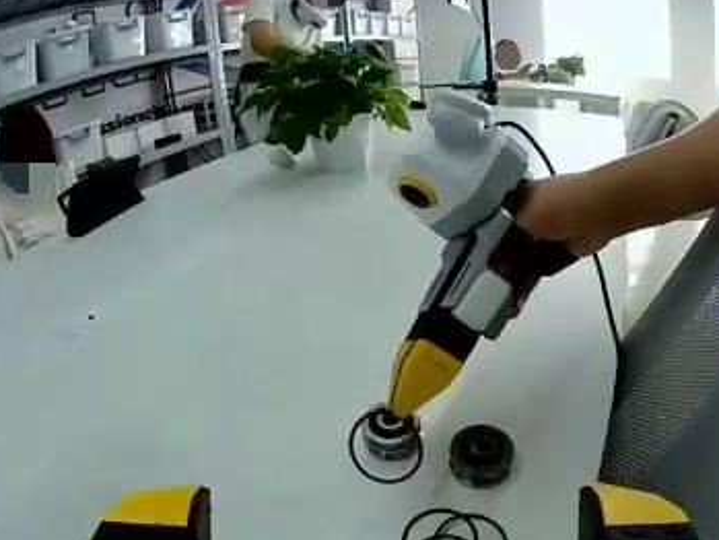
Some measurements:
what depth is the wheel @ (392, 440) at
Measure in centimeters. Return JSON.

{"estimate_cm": 27.2}

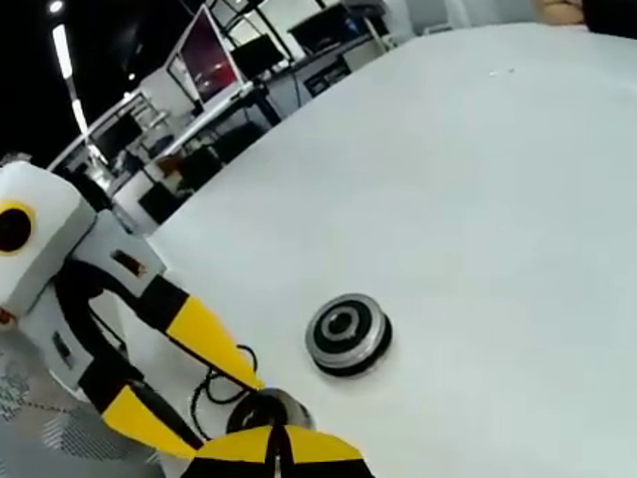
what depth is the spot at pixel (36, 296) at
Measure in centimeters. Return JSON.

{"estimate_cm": 11.3}

